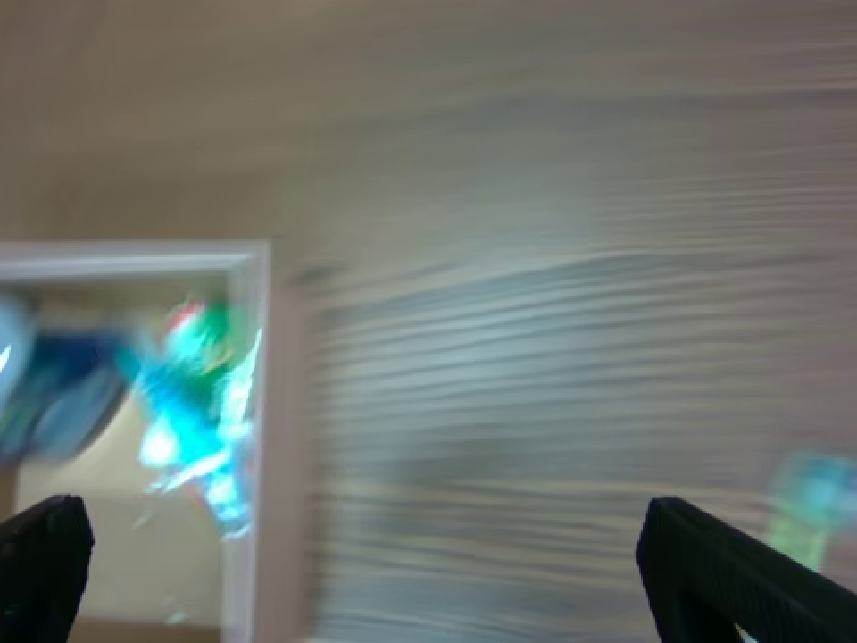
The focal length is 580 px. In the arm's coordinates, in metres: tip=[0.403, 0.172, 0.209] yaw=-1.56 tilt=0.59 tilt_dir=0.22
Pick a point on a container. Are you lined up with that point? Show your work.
Container: pixel (179, 579)
Spot straight below the gripper: (414, 445)
Gap right in the picture: about -0.132 m
Gap up in the picture: about -0.078 m
Picture right, in the arm's axes = (cos(yaw), sin(yaw)) = (cos(-1.56), sin(-1.56)) = (0.011, -1.000)
Picture up, in the arm's axes = (-sin(yaw), cos(yaw)) = (1.000, 0.011)
Move = gap right * picture right + gap up * picture up = -0.132 * (0.011, -1.000) + (-0.078) * (1.000, 0.011) = (-0.079, 0.131) m
Target = tip + move = (0.403, 0.172) + (-0.079, 0.131) = (0.324, 0.303) m
Distance to move = sqrt((-0.079)^2 + 0.131^2) = 0.153 m
Lined up (within 0.02 m)? 0.153 >= 0.02, so no
